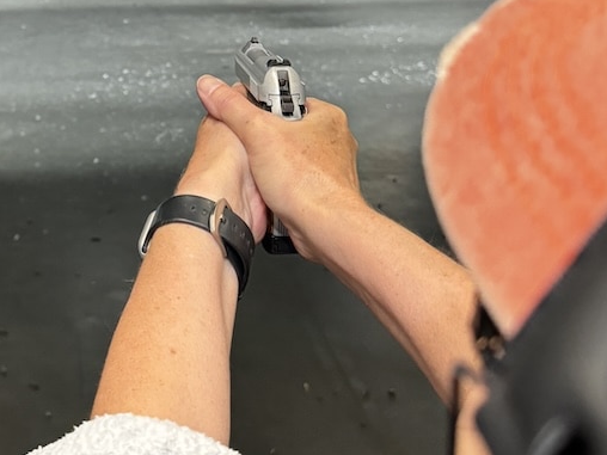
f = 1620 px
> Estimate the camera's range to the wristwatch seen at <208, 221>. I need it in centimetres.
It's 105.0 centimetres away.
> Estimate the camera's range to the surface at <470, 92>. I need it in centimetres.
It's 52.8 centimetres away.
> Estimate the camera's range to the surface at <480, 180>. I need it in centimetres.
It's 52.8 centimetres away.
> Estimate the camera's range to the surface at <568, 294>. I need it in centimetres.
It's 51.2 centimetres away.
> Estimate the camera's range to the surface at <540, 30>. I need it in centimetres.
It's 52.6 centimetres away.
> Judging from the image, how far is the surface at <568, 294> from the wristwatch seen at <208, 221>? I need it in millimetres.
The distance is about 545 millimetres.
